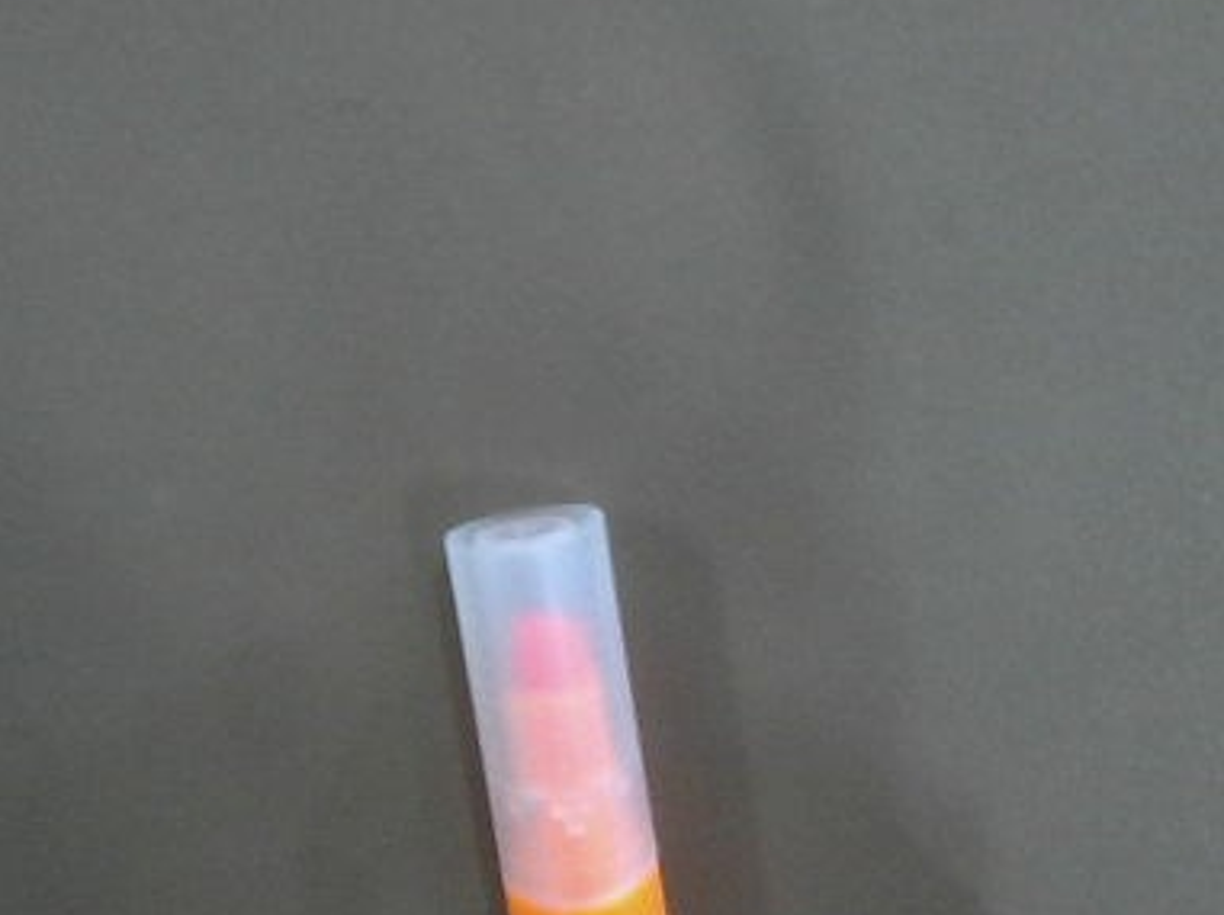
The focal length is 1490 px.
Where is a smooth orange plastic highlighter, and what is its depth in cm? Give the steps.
Pixel: (538, 608)
Edges: (497, 824), (646, 800)
Size in pixels = sqrt((646 - 497)**2 + (824 - 800)**2) = 151 px
Physical size ~ 1.5 cm
Distance from the camera = focal length * physical size / size in pixels = 1490 * 1.5 / 151 = 14.8 cm
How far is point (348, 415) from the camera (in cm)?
15.0
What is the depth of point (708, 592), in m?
0.152
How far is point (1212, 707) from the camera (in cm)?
15.4
